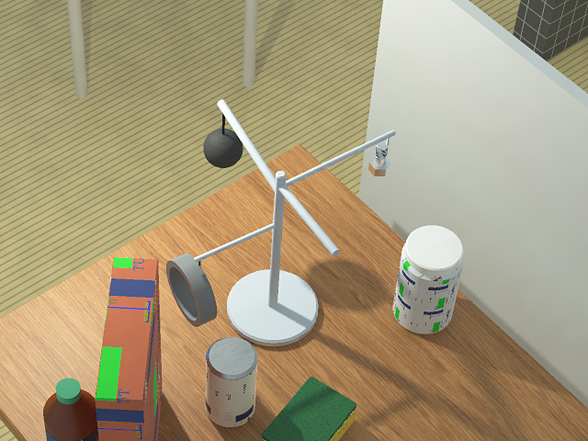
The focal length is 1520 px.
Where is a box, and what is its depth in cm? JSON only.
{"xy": [130, 355], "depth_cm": 172.1}
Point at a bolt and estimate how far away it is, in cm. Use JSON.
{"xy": [379, 161], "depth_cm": 200.5}
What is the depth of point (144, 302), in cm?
176.9
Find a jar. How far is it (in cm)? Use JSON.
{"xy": [428, 279], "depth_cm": 201.3}
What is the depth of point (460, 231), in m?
2.39
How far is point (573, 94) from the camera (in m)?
2.01
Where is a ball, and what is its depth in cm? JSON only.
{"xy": [222, 148], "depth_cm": 201.7}
